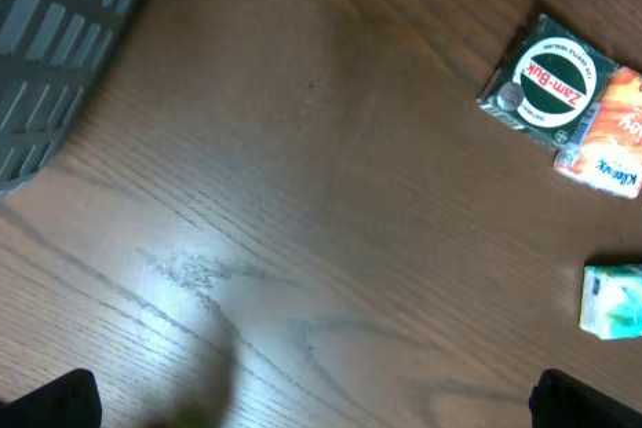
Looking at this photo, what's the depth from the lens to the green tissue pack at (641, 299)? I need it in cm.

Depth: 31.9 cm.

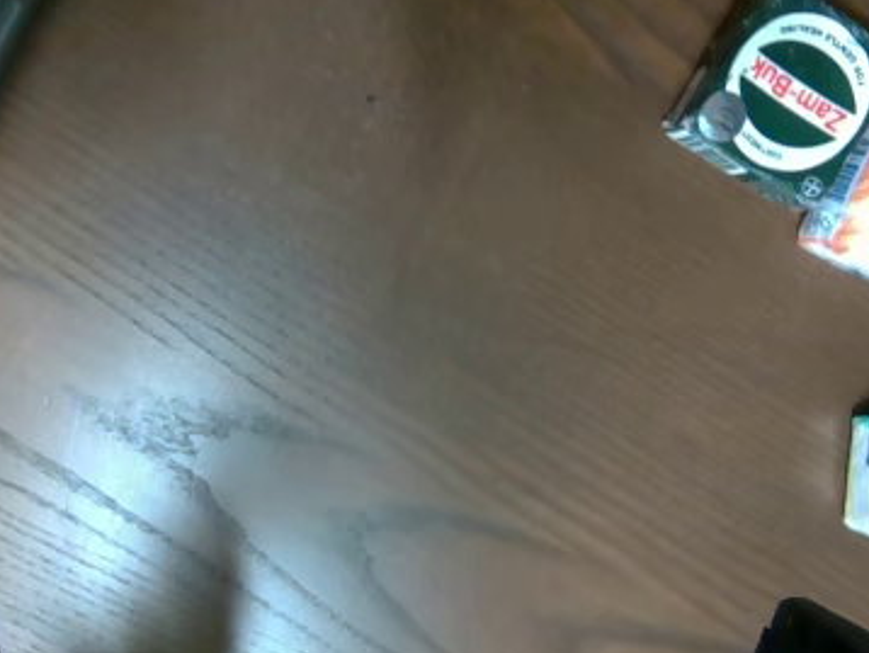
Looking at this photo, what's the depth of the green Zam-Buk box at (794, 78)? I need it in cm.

Depth: 28.7 cm.

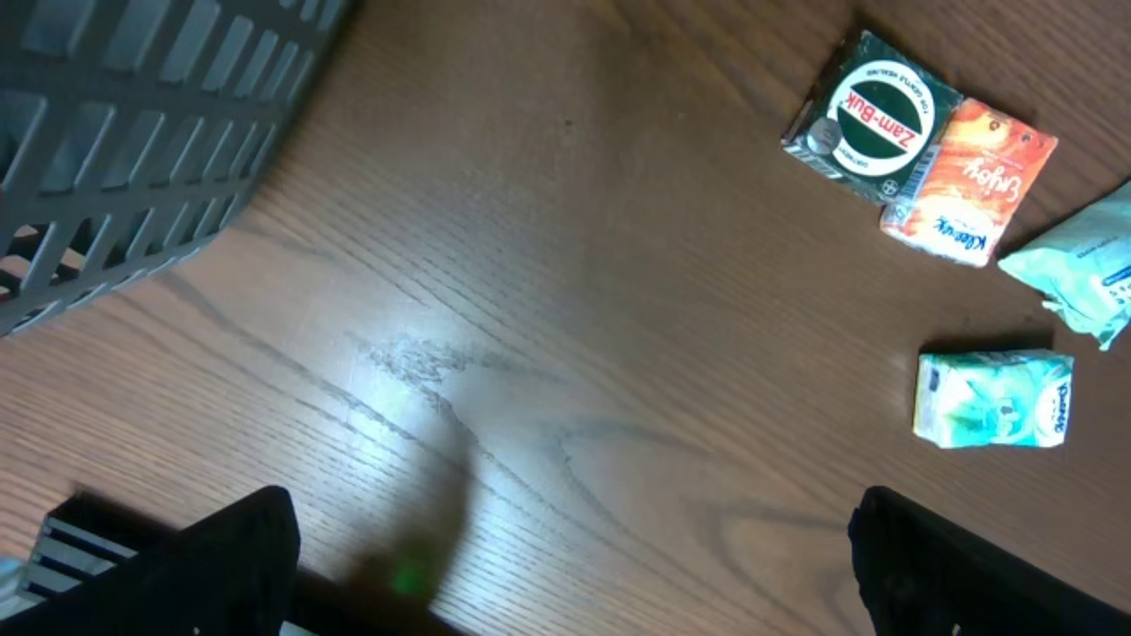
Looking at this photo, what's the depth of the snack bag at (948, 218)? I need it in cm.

Depth: 29.4 cm.

